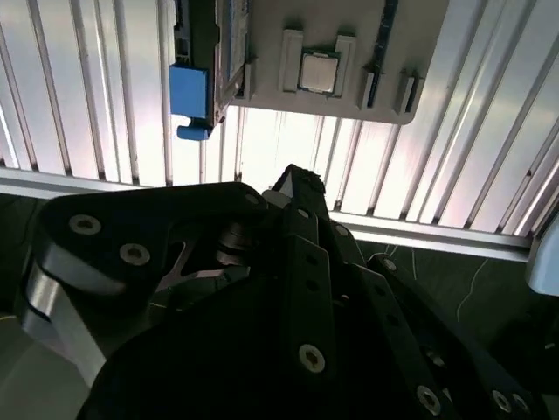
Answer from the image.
Question: Could you estimate how far the spot at pixel [540, 40] is from the camera? (in centimeters) Tell me briefly.
Answer: The camera is separated from the spot at pixel [540, 40] by 31.0 cm.

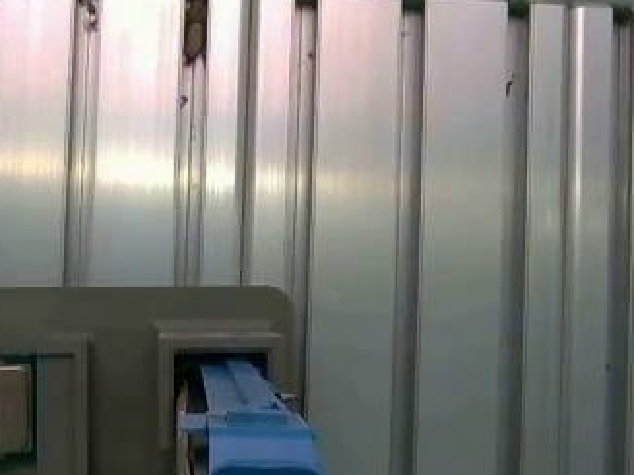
Question: Could you estimate how far the spot at pixel [35, 264] is from the camera? (in centimeters) Tell me briefly.
Answer: The camera is separated from the spot at pixel [35, 264] by 26.3 cm.

